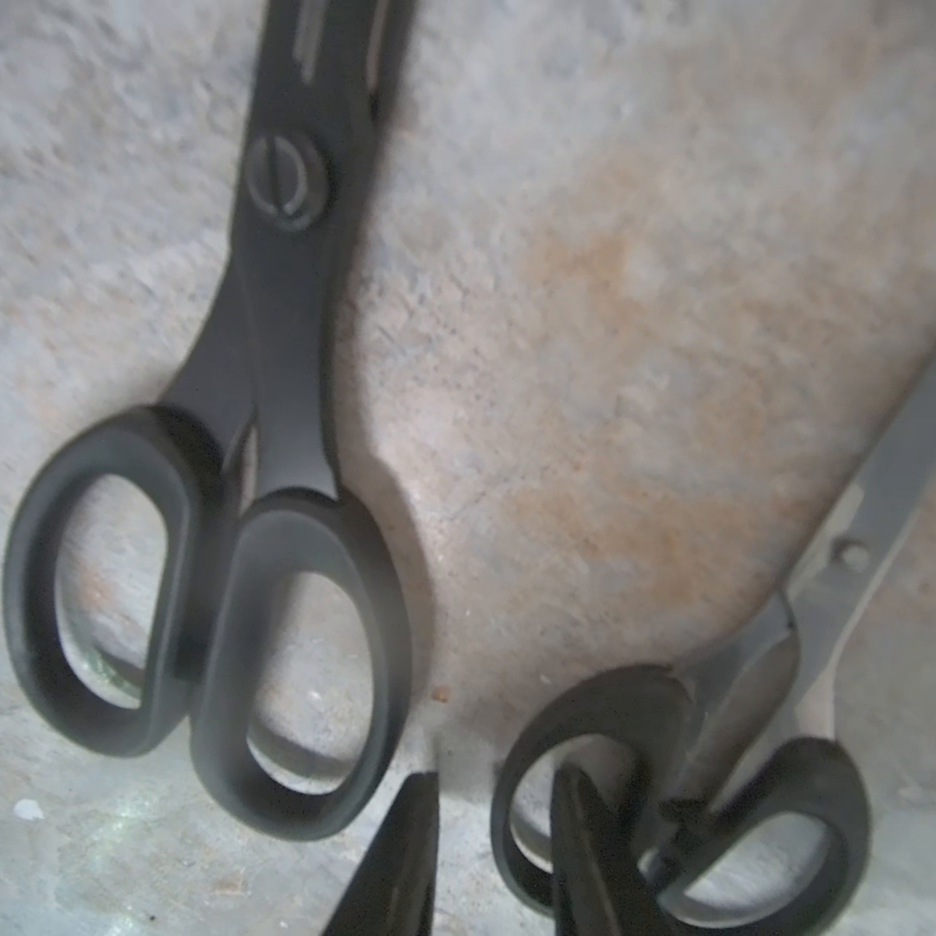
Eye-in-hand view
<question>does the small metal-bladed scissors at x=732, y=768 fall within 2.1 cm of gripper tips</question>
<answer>No.</answer>
